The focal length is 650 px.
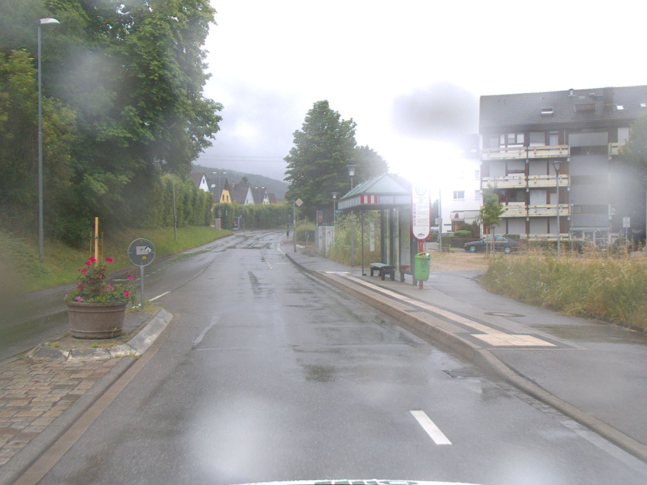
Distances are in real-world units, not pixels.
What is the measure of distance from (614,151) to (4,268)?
56772mm

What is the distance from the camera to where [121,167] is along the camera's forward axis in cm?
3076

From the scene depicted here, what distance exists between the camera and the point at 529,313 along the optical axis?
12.5 meters

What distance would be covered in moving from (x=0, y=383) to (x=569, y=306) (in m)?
10.5

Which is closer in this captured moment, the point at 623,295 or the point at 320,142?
the point at 623,295

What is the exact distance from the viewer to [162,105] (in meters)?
31.9

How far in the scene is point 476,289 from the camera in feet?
59.0

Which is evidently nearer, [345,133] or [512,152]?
[512,152]

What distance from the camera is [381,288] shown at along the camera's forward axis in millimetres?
17149

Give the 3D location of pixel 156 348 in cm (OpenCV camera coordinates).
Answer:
(-230, 139, 906)

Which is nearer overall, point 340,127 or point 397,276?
point 397,276

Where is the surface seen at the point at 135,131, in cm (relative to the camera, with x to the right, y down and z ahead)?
(-865, -488, 3014)

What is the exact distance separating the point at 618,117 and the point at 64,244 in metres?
53.5

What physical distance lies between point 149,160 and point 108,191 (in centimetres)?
877

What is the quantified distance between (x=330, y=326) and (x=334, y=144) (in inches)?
2236

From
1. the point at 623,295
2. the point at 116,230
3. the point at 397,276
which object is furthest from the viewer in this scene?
the point at 116,230

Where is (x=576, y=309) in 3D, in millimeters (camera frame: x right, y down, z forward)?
(4924, 1248, 12667)

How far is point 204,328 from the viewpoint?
10901 mm

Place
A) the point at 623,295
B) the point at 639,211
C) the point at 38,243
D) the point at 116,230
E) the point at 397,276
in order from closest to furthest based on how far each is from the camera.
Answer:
the point at 623,295 < the point at 397,276 < the point at 38,243 < the point at 116,230 < the point at 639,211

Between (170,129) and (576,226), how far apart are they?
144 feet

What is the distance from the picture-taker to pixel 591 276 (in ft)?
44.8

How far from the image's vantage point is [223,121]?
3772cm

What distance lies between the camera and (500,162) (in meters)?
65.1
